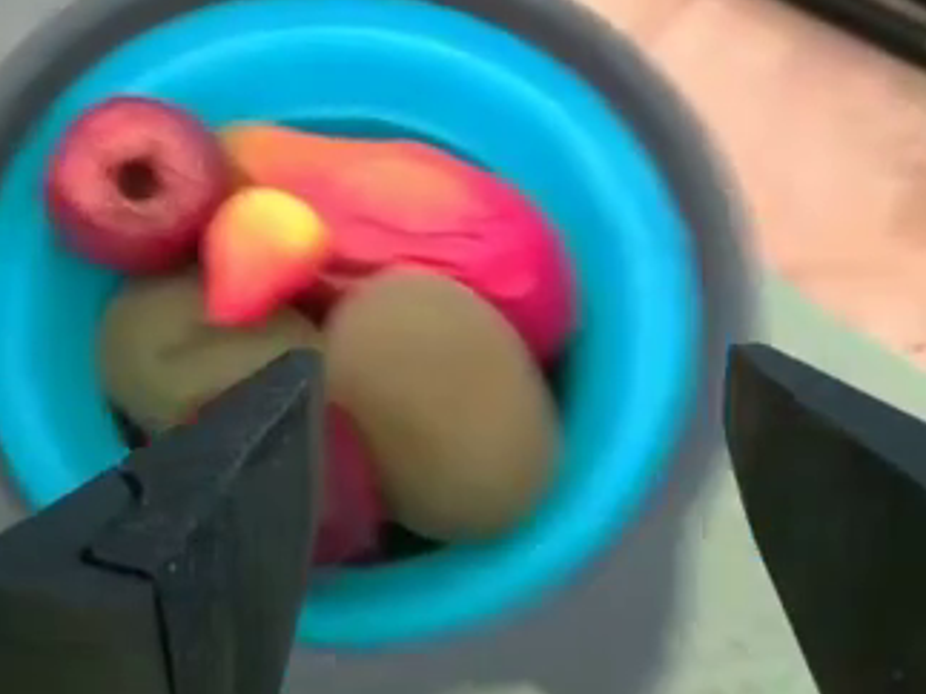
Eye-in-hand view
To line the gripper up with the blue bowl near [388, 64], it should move 2.5 centimeters to the left and 0.2 centimeters up.
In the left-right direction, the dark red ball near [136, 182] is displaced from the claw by 8.4 centimeters to the left.
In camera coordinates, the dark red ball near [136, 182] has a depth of 22.9 centimeters.
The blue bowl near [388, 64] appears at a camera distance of 28.3 centimeters.
